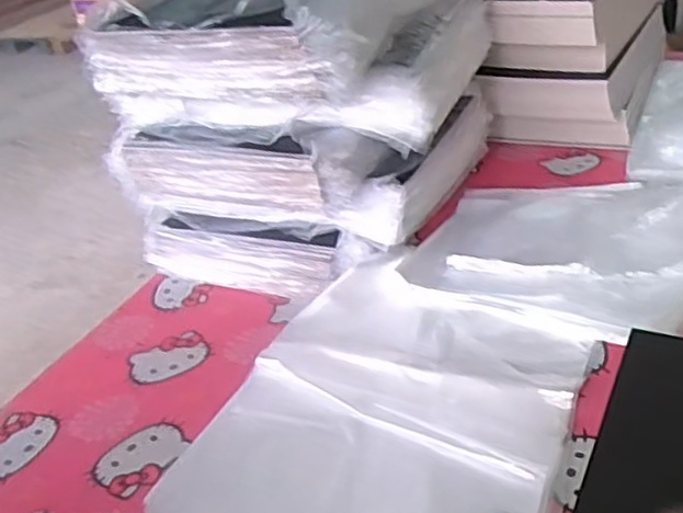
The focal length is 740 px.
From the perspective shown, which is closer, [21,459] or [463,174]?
[21,459]

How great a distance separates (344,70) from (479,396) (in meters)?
0.34

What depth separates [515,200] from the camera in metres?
0.96

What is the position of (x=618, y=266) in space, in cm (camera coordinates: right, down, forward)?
(30.5, 1.2, 77.9)

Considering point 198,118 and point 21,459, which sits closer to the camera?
point 21,459

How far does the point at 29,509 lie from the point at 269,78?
45.6cm

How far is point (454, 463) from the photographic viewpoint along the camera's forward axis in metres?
0.63

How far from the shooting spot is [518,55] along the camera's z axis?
1.04 m

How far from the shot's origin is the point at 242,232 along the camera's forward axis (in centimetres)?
93.5

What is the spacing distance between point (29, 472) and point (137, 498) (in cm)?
13.1

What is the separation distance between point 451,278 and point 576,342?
169 millimetres

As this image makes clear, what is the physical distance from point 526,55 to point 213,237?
0.51m

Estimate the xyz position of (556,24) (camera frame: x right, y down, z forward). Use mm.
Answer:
(297, -322, 976)

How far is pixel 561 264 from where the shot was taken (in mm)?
806

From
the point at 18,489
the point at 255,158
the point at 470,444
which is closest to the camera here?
the point at 470,444

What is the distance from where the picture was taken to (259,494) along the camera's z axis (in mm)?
646

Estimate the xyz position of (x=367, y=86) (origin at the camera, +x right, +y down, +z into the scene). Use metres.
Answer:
(0.029, -0.179, 0.767)

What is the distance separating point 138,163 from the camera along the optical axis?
2.942ft

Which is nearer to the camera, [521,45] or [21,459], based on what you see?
[21,459]

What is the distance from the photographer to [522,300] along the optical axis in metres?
0.79

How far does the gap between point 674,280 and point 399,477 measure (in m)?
0.36

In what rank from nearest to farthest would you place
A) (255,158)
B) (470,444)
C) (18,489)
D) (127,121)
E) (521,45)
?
(470,444), (18,489), (255,158), (127,121), (521,45)

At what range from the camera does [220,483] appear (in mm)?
667
